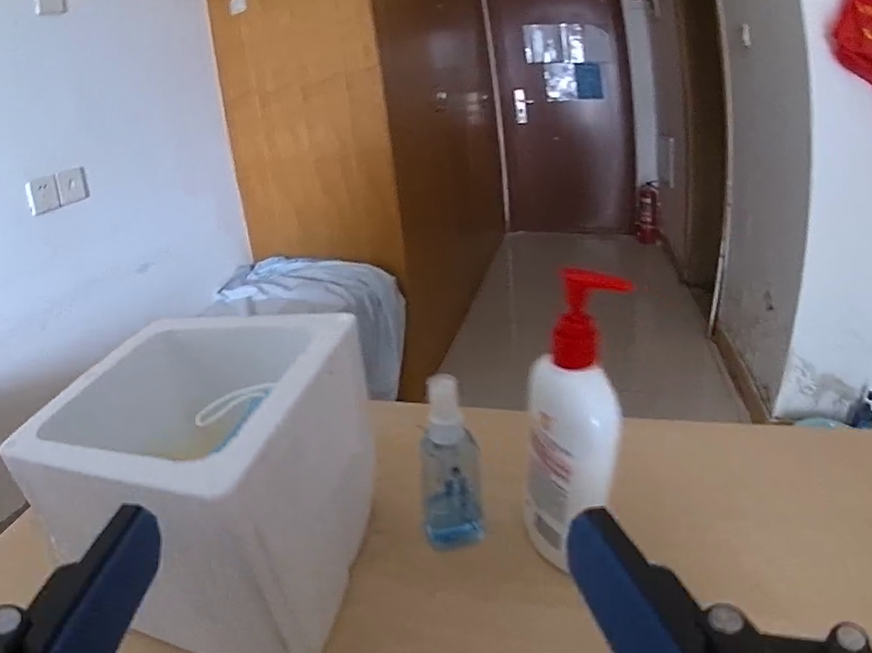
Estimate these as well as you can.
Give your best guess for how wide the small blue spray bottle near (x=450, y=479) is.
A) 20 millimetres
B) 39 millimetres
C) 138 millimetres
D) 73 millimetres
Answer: B
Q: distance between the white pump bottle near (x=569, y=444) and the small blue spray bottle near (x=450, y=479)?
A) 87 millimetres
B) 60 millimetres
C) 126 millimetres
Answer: A
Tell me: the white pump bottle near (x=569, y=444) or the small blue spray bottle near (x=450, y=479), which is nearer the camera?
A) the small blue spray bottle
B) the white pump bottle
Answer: B
